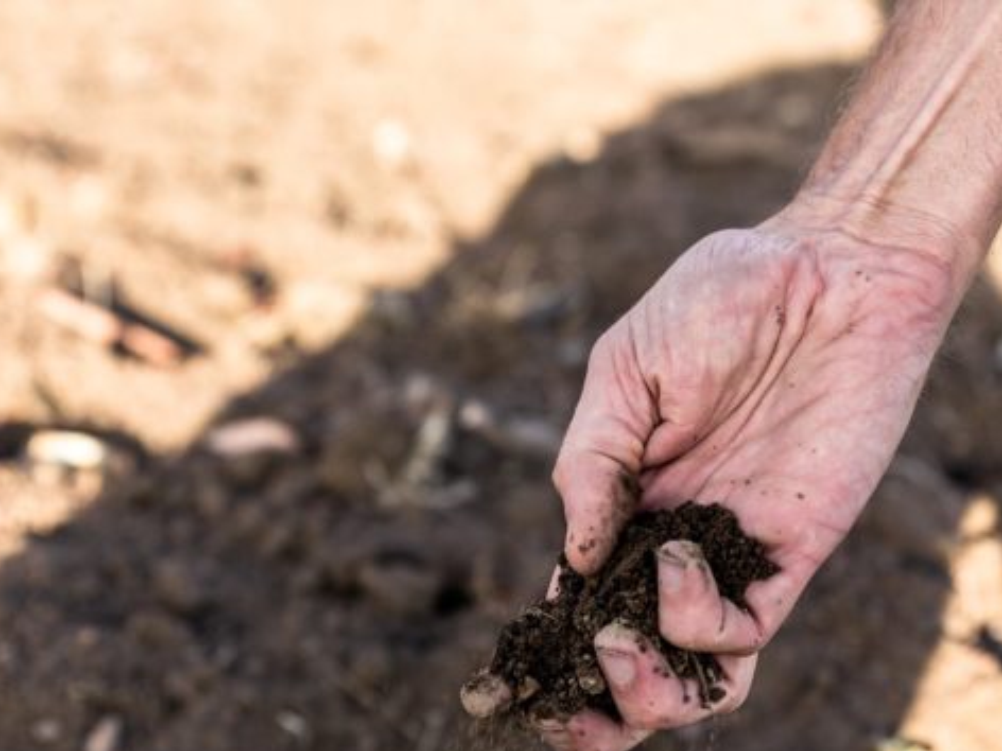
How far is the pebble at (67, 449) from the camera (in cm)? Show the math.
Edge pixels: (26, 442), (108, 455)
True size: about 16.3 cm
Size in pixels = sqrt((108 - 26)^2 + (455 - 442)^2) = 83 px
Focal length: about 1380 px
Depth = focal length * true size / size in pixels = 1380 * 16.3 / 83 = 271.0 cm
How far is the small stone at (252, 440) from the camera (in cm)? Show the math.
Edge pixels: (205, 440), (297, 434)
True size: about 18.8 cm
Size in pixels = sqrt((297 - 205)^2 + (440 - 434)^2) = 92 px
Depth = focal length * true size / size in pixels = 1380 * 18.8 / 92 = 282.0 cm
